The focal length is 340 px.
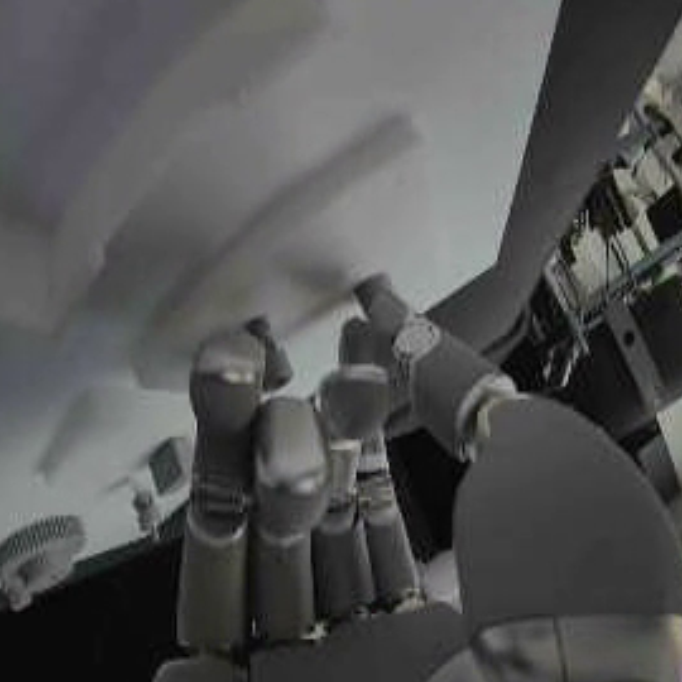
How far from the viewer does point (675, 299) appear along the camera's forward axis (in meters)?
0.753

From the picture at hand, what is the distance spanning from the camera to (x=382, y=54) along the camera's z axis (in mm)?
71

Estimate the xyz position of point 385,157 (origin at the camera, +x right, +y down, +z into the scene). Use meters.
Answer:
(0.011, -0.044, 0.096)

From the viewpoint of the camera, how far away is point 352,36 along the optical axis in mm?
65

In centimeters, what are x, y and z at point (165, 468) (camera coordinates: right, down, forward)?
(-9.0, 4.7, 15.6)

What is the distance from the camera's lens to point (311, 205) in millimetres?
97

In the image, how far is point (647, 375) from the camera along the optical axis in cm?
77.8

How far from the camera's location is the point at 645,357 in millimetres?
792

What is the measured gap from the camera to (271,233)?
9.8 centimetres

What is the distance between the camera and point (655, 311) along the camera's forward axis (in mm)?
803

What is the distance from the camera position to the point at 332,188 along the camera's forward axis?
97 millimetres
